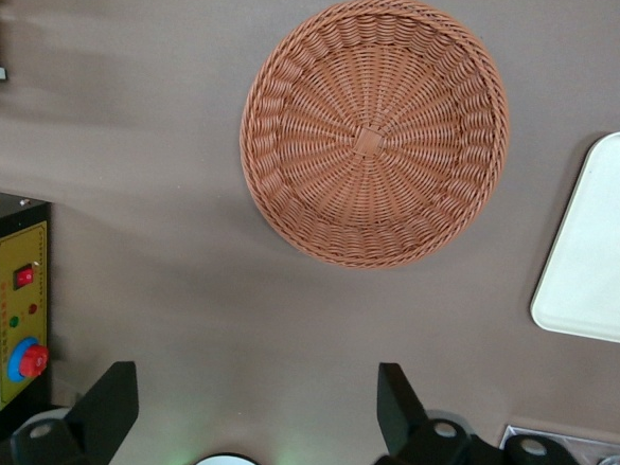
how much further forward from fingertips to the basket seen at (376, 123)
Roughly is fine.
Answer:
The basket is 345 mm ahead.
Horizontal and vertical move so the jaws point at the basket? Roughly is fine.
Answer:
115 mm right and 131 mm up, roughly.
